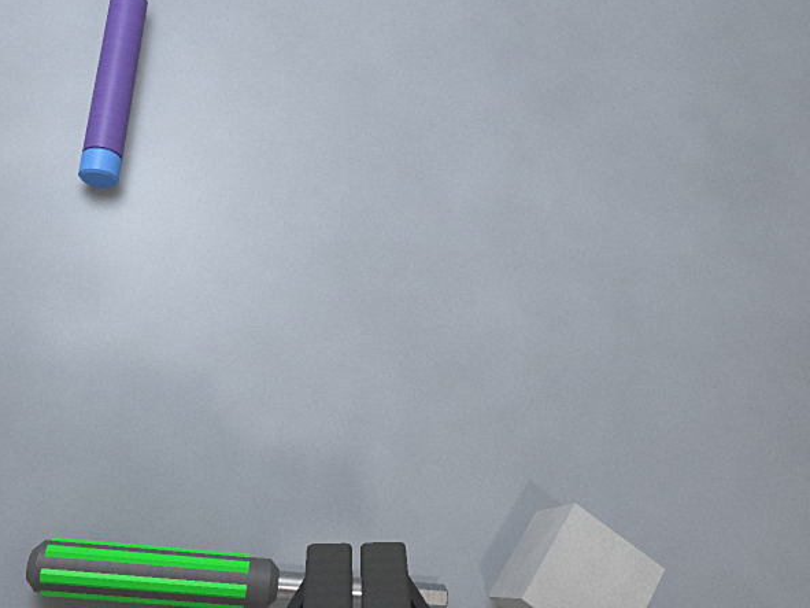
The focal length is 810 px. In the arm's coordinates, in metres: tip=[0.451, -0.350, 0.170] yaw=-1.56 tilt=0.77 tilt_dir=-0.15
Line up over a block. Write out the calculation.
Block: pixel (574, 566)
Spot straight below the gripper: (275, 573)
Error right in the image ~ 0.091 m
Error up in the image ~ 0.001 m
Image right, in the arm's axes = (cos(yaw), sin(yaw)) = (cos(-1.56), sin(-1.56)) = (0.011, -1.000)
Image up, in the arm's axes = (-sin(yaw), cos(yaw)) = (1.000, 0.011)
Move = error right * image right + error up * image up = 0.091 * (0.011, -1.000) + 0.001 * (1.000, 0.011) = (0.002, -0.091) m
Goal = tip + move = (0.451, -0.350) + (0.002, -0.091) = (0.453, -0.441) m
Distance to move = sqrt(0.002**2 + (-0.091)**2) = 0.091 m
Already lined up (within 0.02 m)? 0.091 >= 0.02, so no
